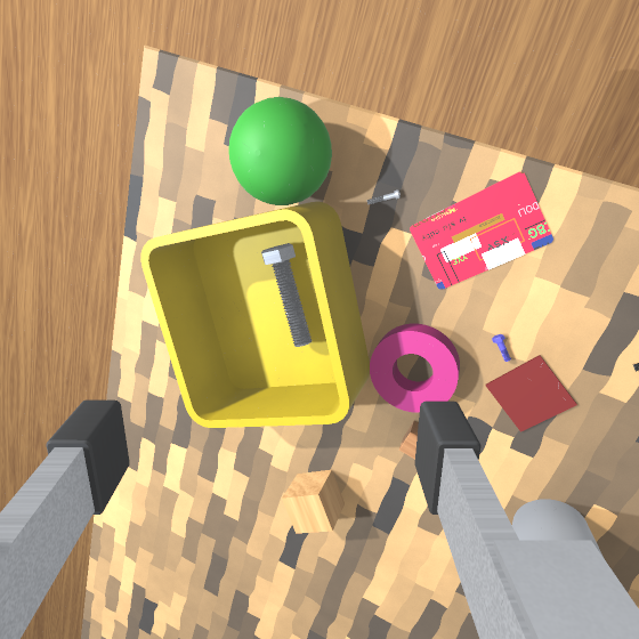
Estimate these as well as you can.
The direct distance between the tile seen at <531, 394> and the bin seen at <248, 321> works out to 24.1cm.
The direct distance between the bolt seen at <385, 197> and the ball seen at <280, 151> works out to 9.1cm.
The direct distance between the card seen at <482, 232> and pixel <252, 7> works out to 108.8cm.
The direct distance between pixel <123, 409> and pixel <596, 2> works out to 110.9cm.
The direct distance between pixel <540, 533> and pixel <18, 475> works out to 224.9cm.
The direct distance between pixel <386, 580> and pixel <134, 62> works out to 137.0cm.
